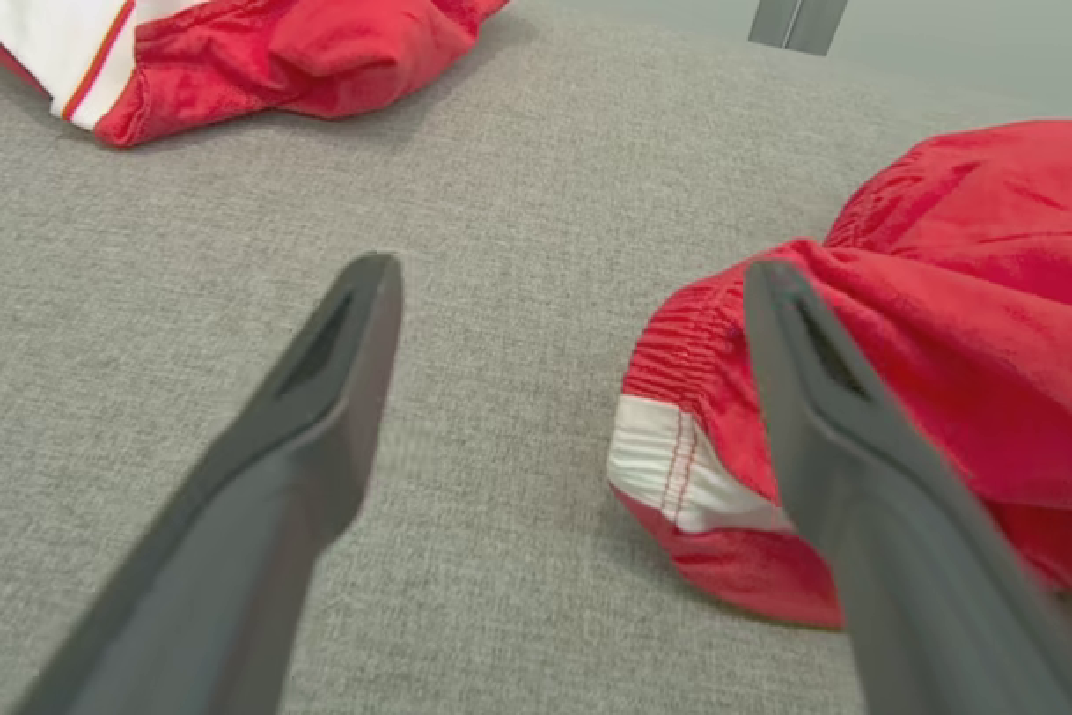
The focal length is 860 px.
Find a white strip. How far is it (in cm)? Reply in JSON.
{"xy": [666, 467], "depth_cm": 17.6}
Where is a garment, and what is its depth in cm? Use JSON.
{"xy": [189, 6], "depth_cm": 28.0}
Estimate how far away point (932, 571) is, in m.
0.067
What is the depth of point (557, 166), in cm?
30.4
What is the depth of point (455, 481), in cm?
20.0
